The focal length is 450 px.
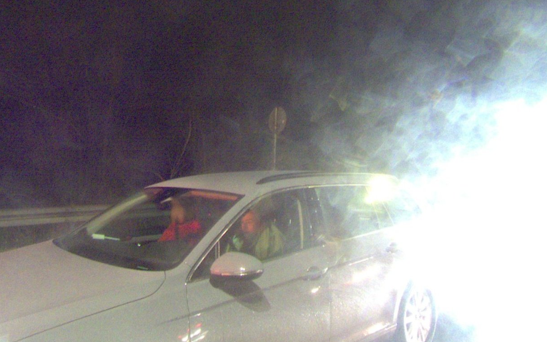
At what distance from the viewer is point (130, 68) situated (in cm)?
1616

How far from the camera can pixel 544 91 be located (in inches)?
1535

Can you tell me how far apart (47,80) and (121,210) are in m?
14.3

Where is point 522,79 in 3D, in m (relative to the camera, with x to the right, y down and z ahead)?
(20.13, -7.21, 39.99)

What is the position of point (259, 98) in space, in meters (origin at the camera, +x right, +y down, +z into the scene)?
(-0.79, -3.69, 24.04)

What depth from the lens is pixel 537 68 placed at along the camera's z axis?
147ft

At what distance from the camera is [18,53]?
13.2m

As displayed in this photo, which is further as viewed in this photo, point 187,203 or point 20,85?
point 20,85

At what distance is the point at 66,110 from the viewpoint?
1693cm

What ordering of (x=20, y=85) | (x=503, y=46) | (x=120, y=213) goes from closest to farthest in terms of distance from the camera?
1. (x=120, y=213)
2. (x=20, y=85)
3. (x=503, y=46)

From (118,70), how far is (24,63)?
343 centimetres

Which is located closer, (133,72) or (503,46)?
(133,72)

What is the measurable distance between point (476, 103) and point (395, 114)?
6.06m

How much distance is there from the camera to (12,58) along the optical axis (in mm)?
13036

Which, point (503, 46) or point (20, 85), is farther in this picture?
point (503, 46)

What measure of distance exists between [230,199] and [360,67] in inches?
996

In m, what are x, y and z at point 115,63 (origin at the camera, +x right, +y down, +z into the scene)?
(-5.88, -3.85, 15.99)

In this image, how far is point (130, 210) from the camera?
3310 mm

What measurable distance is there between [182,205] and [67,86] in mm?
15844

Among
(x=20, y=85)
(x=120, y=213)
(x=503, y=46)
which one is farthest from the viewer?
(x=503, y=46)

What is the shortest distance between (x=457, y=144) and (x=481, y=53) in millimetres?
19643

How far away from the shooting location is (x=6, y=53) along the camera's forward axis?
13.0 meters

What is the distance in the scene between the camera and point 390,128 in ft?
87.1
